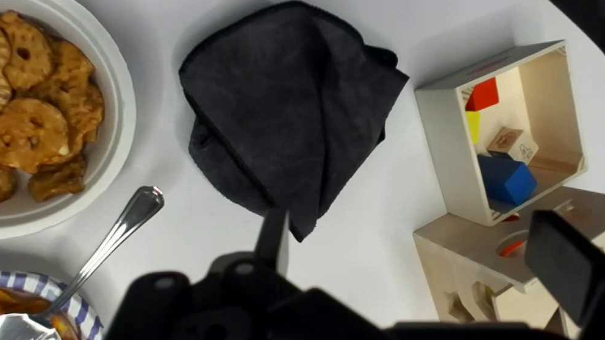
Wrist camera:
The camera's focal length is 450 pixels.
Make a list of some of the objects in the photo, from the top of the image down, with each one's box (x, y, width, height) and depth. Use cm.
black cloth: [179, 1, 229, 240]; 34.4 cm
brown cracker: [0, 11, 54, 80]; 27.0 cm
wooden box: [415, 41, 172, 184]; 45.4 cm
red wooden block: [465, 77, 34, 34]; 41.3 cm
yellow wooden block: [465, 111, 16, 33]; 41.5 cm
natural wooden block: [487, 127, 52, 38]; 44.0 cm
blue wooden block: [478, 155, 59, 50]; 40.3 cm

